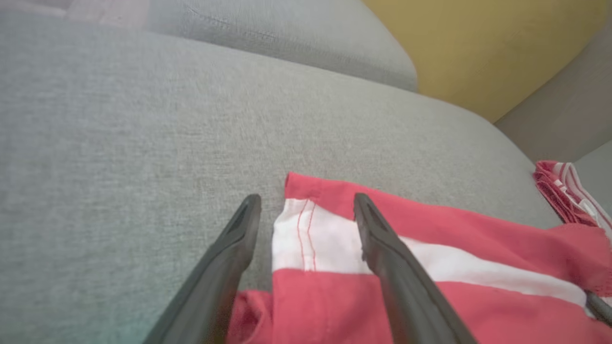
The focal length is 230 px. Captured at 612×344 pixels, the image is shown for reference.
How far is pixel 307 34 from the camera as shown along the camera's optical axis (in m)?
0.394

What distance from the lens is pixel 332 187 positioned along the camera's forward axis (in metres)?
0.135

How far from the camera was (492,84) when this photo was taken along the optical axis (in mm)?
543

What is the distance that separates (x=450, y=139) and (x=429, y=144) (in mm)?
62

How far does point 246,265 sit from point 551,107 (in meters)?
0.885

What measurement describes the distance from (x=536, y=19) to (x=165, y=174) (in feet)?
2.252

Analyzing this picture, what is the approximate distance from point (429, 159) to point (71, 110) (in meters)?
0.262

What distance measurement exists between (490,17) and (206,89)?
2.021ft

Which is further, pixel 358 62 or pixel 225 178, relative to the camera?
pixel 358 62

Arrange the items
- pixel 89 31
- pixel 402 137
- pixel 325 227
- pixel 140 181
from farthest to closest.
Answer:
pixel 402 137 → pixel 89 31 → pixel 325 227 → pixel 140 181

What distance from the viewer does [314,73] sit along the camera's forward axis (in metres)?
0.250

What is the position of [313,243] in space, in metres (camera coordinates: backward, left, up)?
(-0.113, -0.004, -0.030)

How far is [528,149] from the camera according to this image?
0.649 meters

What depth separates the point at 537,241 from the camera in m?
0.170

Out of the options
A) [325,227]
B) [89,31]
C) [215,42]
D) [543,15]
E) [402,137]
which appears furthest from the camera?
[543,15]

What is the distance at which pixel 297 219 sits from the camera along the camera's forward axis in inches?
4.75

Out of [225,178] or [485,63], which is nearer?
[225,178]

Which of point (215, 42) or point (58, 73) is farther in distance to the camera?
point (215, 42)

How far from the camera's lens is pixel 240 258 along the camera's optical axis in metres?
0.078

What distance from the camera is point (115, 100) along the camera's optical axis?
121 mm

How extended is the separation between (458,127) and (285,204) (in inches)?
12.69

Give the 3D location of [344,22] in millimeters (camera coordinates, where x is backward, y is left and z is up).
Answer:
(-469, -77, 328)

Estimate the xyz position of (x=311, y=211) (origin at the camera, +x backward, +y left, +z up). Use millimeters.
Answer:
(-126, -3, -16)
